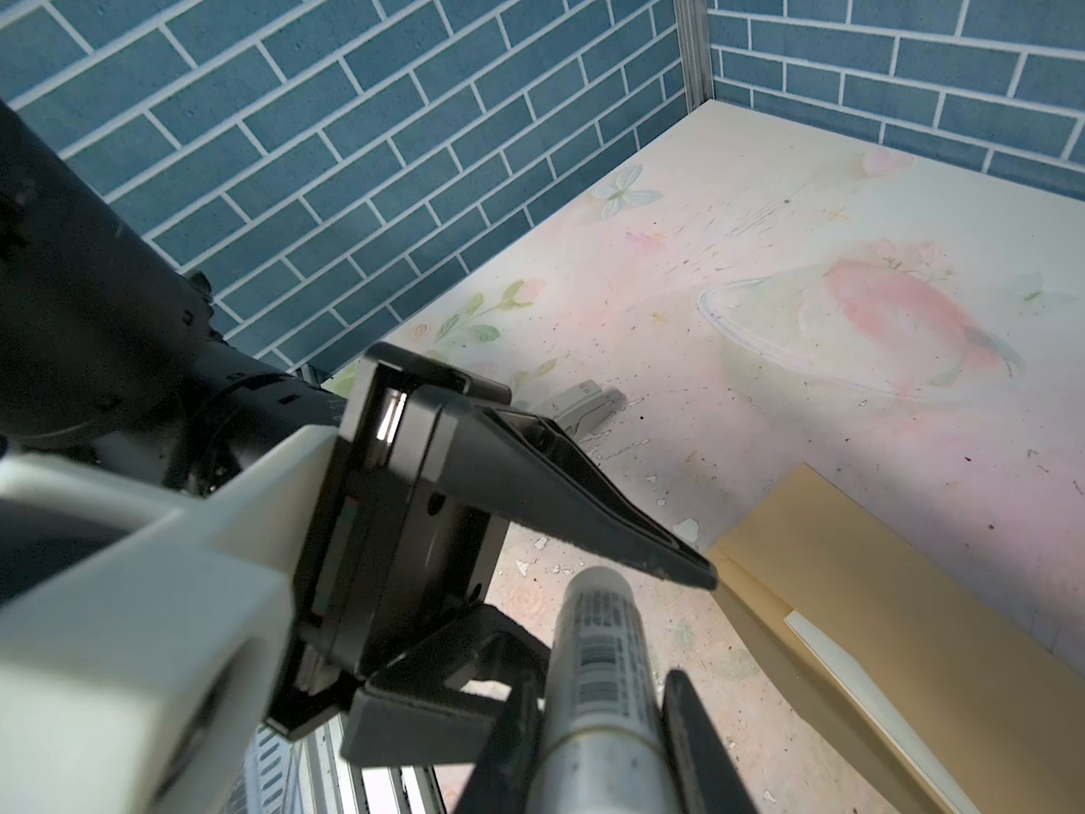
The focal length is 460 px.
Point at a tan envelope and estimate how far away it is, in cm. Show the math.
Location: (924, 606)
Edge pixels: (852, 766), (980, 600)
Apparent span = √((980 − 852)² + (766 − 600)²) = 210 px
Physical span ≈ 12.6 cm
Depth = focal length × physical span / apparent span = 460 × 12.6 / 210 = 27.6 cm
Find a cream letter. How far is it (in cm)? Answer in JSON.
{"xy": [843, 673], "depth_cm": 29.3}
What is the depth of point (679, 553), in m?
0.124
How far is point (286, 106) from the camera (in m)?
0.510
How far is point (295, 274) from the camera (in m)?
0.603
